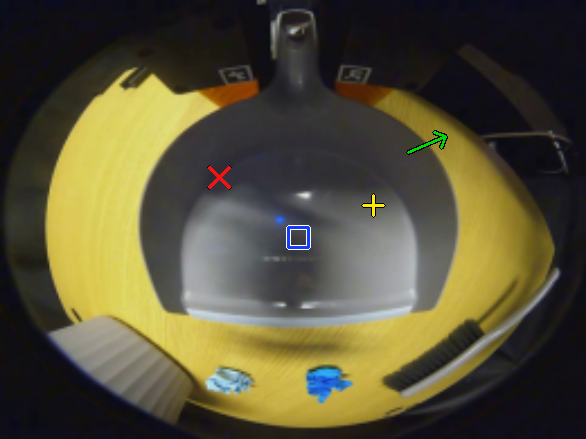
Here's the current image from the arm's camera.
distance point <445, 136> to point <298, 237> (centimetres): 21
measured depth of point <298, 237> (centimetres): 15
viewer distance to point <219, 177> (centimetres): 15
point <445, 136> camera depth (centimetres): 15
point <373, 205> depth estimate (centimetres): 15
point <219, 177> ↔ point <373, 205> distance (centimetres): 13
